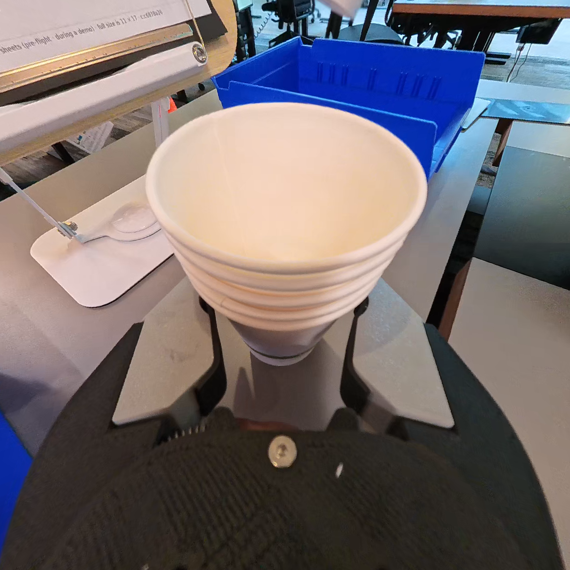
how far away is point <195, 112> from the camera in this shot
[a] 49.8 cm [b] 30.0 cm [c] 137.4 cm [d] 82.7 cm
=> [a]
Distance of point <453, 51> from the lens?
[a] 61.3 cm [b] 7.9 cm [c] 30.9 cm [d] 15.6 cm
=> [c]
Would point <463, 63> be farther from the viewpoint than point <462, 270>?
[a] No [b] Yes
=> [b]
the depth at point <373, 261>?
[a] 14.5 cm [b] 9.7 cm [c] 6.6 cm
=> [c]
What's the z-distance of point <506, 191> from the camera?
[a] 30.7 cm [b] 64.9 cm
=> [a]
Compute the depth of point <229, 70> in camera coordinates.
[a] 51.5 cm [b] 20.6 cm [c] 32.6 cm
=> [c]
